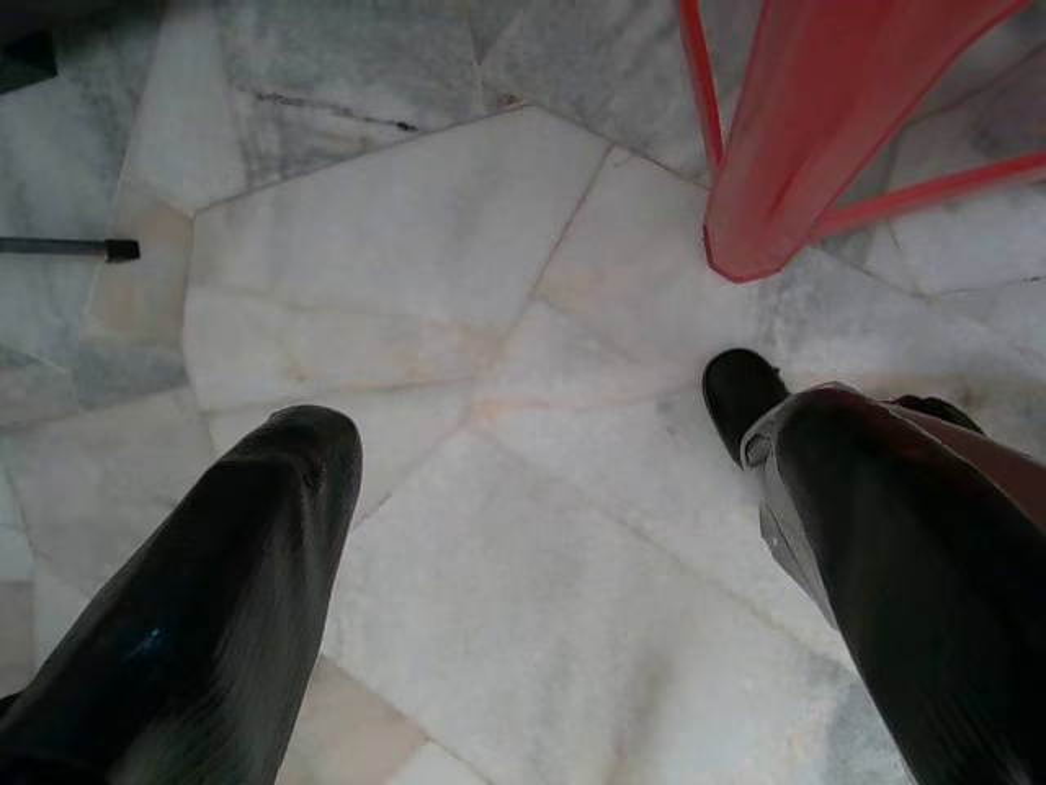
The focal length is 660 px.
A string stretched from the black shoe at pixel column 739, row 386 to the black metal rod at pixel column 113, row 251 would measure 70.4 centimetres.
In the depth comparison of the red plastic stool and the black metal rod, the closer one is the red plastic stool.
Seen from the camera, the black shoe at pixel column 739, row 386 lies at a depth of 58.8 centimetres.
